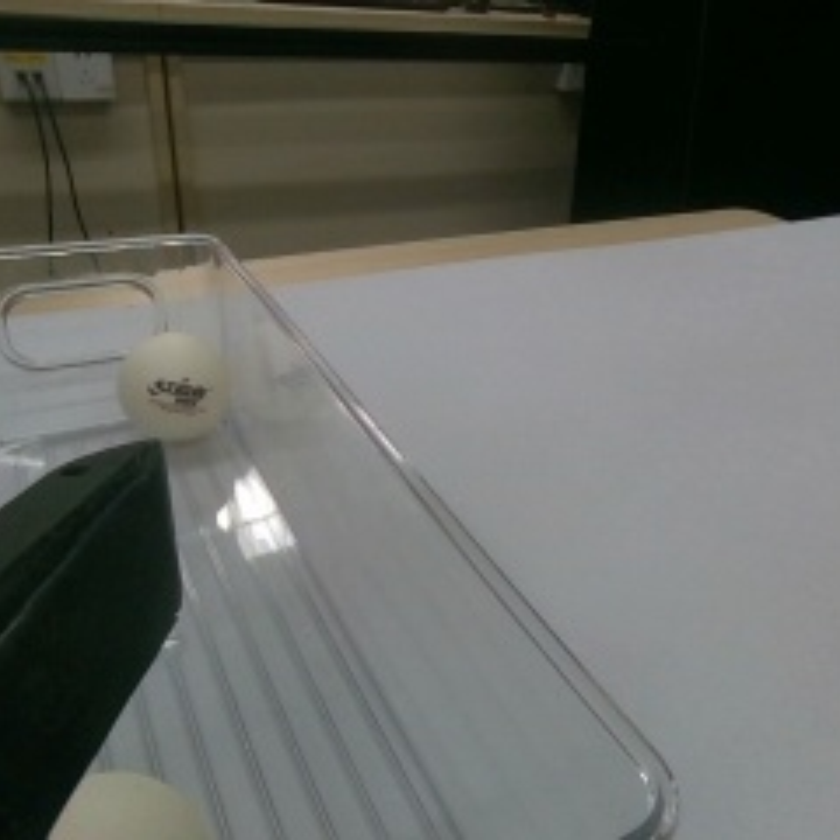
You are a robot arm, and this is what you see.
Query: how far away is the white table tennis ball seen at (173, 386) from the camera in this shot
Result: 27.0 cm.
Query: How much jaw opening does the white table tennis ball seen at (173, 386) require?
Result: 3.6 cm.
